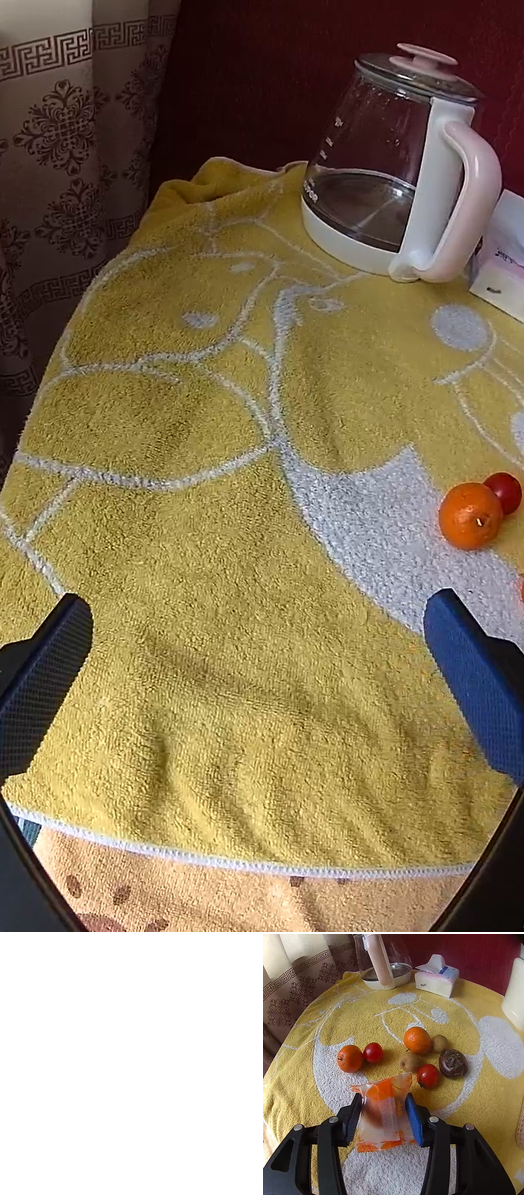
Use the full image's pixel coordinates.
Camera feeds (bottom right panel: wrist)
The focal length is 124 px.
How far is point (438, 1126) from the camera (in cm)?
6.7
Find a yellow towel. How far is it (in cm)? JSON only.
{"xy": [307, 1094], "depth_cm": 17.9}
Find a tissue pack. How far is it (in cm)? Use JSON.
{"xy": [436, 978], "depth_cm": 20.5}
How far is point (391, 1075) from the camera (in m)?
0.17
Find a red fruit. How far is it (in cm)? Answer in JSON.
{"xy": [373, 1052], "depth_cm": 16.6}
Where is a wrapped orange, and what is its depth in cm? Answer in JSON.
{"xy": [383, 1112], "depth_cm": 10.6}
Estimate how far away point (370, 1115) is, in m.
0.11
